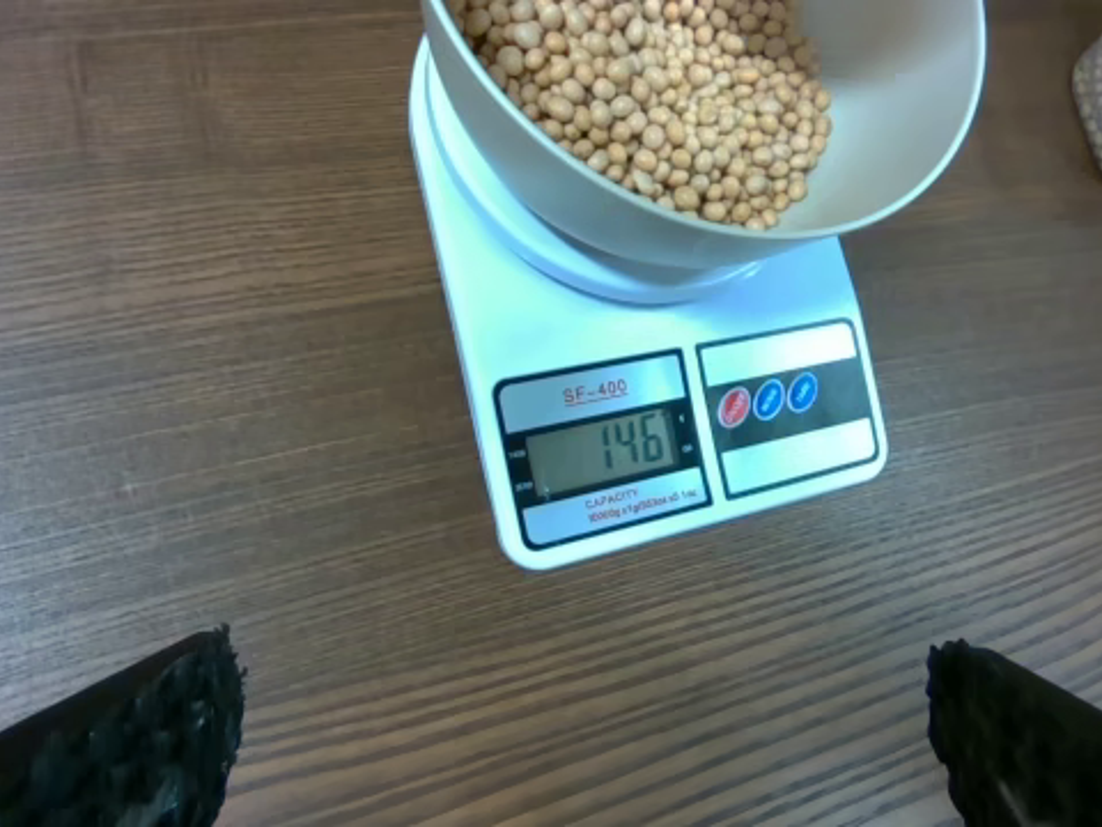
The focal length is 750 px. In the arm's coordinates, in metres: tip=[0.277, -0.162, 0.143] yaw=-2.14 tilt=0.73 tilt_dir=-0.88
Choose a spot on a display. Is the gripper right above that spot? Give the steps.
Display: at (588, 455)
Spot straight below the gripper: (469, 624)
Gap right in the image ≈ 0.034 m
Gap up in the image ≈ 0.054 m
Image right, in the arm's axes = (cos(yaw), sin(yaw)) = (cos(-2.14), sin(-2.14)) = (-0.539, -0.842)
Image up, in the arm's axes = (-sin(yaw), cos(yaw)) = (0.842, -0.539)
Move = gap right · image right + gap up · image up = 0.034 · (-0.539, -0.842) + 0.054 · (0.842, -0.539) = (0.027, -0.058) m
Target = tip + move = (0.277, -0.162) + (0.027, -0.058) = (0.304, -0.220) m
Length of the move = √(0.027² + (-0.058)²) = 0.064 m
Lined up (within 0.02 m)? 0.064 ≥ 0.02, so no
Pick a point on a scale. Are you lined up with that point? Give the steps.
Scale: at (676, 405)
Spot straight below the gripper: (469, 624)
Gap right in the image ≈ 0.065 m
Gap up in the image ≈ 0.073 m
Image right, in the arm's axes = (cos(yaw), sin(yaw)) = (cos(-2.14), sin(-2.14)) = (-0.539, -0.842)
Image up, in the arm's axes = (-sin(yaw), cos(yaw)) = (0.842, -0.539)
Move = gap right · image right + gap up · image up = 0.065 · (-0.539, -0.842) + 0.073 · (0.842, -0.539) = (0.026, -0.094) m
Target = tip + move = (0.277, -0.162) + (0.026, -0.094) = (0.303, -0.256) m
Length of the move = √(0.026² + (-0.094)²) = 0.098 m
Lined up (within 0.02 m)? 0.098 ≥ 0.02, so no
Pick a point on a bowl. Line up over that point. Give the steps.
Bowl: at (901, 47)
Spot straight below the gripper: (469, 624)
Gap right in the image ≈ 0.120 m
Gap up in the image ≈ 0.182 m
Image right, in the arm's axes = (cos(yaw), sin(yaw)) = (cos(-2.14), sin(-2.14)) = (-0.539, -0.842)
Image up, in the arm's axes = (-sin(yaw), cos(yaw)) = (0.842, -0.539)
Move = gap right · image right + gap up · image up = 0.120 · (-0.539, -0.842) + 0.182 · (0.842, -0.539) = (0.089, -0.199) m
Target = tip + move = (0.277, -0.162) + (0.089, -0.199) = (0.366, -0.361) m
Length of the move = √(0.089² + (-0.199)²) = 0.218 m
Lined up before the move (within 0.02 m)? 0.218 ≥ 0.02, so no
